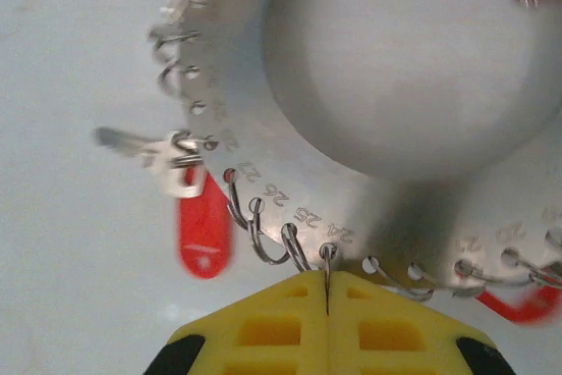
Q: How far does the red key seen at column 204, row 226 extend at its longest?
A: About 37 millimetres.
